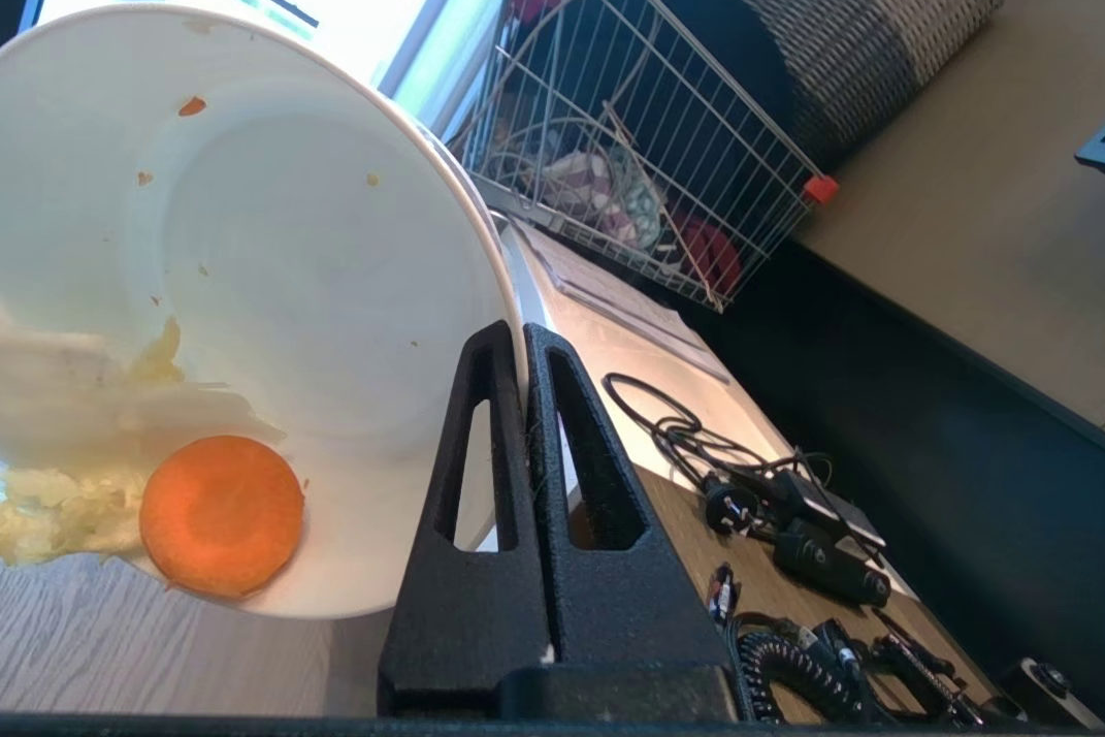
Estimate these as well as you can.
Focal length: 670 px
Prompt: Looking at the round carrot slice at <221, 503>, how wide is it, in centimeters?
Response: 4 centimeters.

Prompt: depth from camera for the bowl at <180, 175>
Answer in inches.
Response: 6 inches.

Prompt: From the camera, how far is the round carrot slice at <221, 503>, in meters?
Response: 0.16 meters.

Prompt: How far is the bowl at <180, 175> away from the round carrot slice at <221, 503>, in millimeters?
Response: 77 millimeters.

